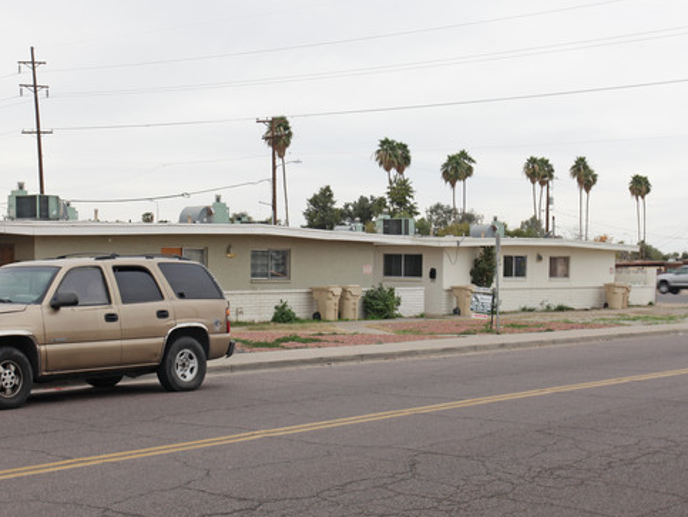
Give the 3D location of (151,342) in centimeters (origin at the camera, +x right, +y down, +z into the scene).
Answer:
(-271, 118, 1272)

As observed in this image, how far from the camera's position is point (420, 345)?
21265 mm

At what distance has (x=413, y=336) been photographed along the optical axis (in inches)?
936

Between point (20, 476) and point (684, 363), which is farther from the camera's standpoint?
point (684, 363)

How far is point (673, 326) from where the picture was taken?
28.9 metres

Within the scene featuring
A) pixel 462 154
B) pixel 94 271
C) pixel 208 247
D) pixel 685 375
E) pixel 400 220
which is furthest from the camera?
pixel 462 154

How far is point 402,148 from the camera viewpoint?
66.3 meters

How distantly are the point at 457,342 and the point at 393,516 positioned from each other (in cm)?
1585

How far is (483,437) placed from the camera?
9601 mm

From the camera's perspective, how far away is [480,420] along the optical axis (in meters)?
10.7

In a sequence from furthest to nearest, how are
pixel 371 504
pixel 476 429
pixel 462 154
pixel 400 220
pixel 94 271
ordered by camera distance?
1. pixel 462 154
2. pixel 400 220
3. pixel 94 271
4. pixel 476 429
5. pixel 371 504

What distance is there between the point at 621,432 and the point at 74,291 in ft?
23.3

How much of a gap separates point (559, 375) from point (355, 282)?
1725 cm

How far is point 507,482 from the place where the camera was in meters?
7.59

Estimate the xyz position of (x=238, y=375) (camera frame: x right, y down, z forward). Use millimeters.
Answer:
(-1835, 2034, 15808)

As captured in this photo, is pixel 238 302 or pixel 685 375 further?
pixel 238 302

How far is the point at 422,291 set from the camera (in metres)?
34.5

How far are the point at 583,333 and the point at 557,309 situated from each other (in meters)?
14.6

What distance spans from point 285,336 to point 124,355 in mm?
9690

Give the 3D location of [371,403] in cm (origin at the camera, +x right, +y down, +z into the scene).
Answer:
(36, 193, 1211)

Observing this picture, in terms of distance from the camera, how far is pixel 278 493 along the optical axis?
7.04 m

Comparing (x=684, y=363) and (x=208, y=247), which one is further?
(x=208, y=247)

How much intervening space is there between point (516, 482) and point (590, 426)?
10.2 ft
